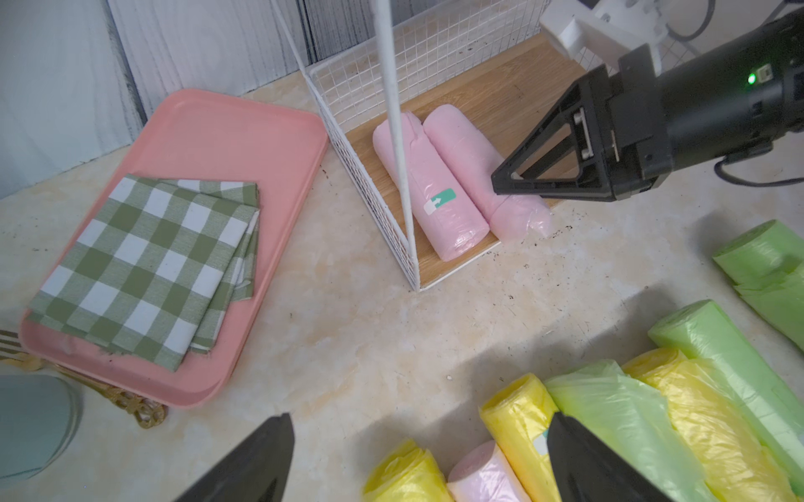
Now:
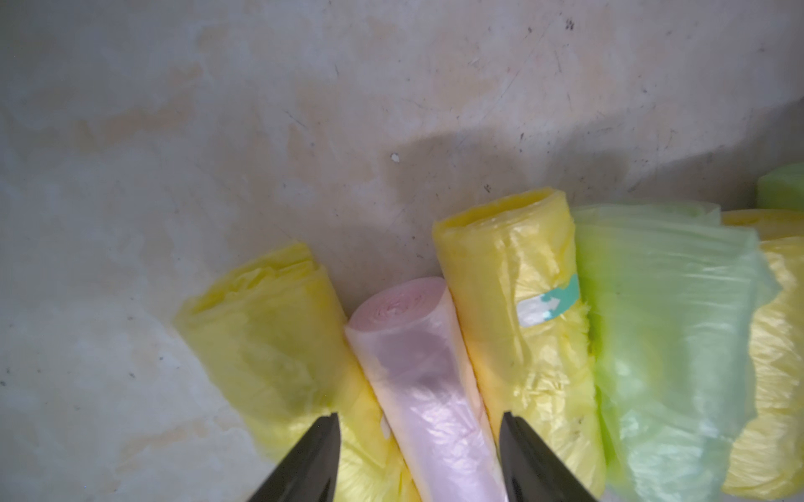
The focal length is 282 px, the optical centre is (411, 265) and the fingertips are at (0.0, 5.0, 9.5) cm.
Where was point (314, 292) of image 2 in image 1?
[426, 466]
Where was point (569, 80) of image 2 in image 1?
[521, 317]
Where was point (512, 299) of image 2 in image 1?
[529, 439]
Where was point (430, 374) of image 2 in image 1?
[499, 497]
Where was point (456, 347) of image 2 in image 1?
[511, 478]
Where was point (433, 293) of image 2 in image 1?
[489, 450]
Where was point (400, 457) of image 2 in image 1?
out of view
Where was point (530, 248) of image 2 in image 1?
[526, 409]
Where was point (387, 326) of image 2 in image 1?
[468, 475]
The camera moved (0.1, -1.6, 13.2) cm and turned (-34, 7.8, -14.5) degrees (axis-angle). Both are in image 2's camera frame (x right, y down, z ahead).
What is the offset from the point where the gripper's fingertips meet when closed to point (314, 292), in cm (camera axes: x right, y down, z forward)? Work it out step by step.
In image 1: (426, 466)
Lens distortion: small, but non-square pixels can throw off triangulation
Depth by eye ~ 10.0 cm
Right of the camera = (x - centre x) * depth / focal length = (314 - 411) * 10.0 / 282 = -3.4 cm
Down from the camera = (y - centre y) * depth / focal length = (292 - 265) * 10.0 / 282 = 1.0 cm
From the fingertips = (right, down, depth) - fingertips = (-3.4, 1.0, 10.0) - (0.0, 5.0, 9.5) = (-3.4, -4.0, 0.5) cm
Between the fingers? no
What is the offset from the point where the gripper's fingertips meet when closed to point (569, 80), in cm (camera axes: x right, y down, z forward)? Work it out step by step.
In image 1: (521, 317)
Lens distortion: small, but non-square pixels can throw off triangulation
Depth by eye ~ 12.4 cm
Right of the camera ~ 6.9 cm
Down from the camera ~ -7.7 cm
From the fingertips = (right, down, depth) - fingertips = (6.9, -7.7, 12.4) - (0.0, 5.0, 9.5) = (6.9, -12.7, 2.9) cm
Between the fingers? no
